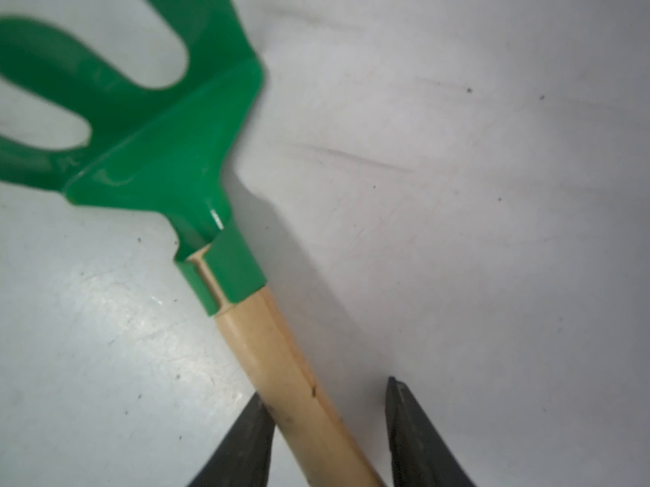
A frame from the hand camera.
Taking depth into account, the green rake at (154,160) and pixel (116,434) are 8.9 cm apart.
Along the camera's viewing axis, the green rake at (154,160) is 8.1 cm out.
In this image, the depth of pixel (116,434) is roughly 9.7 cm.
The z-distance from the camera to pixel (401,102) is 8.3 cm.
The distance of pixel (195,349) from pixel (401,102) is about 10.0 cm.
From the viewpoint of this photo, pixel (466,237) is 8.8 cm away.
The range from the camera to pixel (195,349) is 9.3 cm.
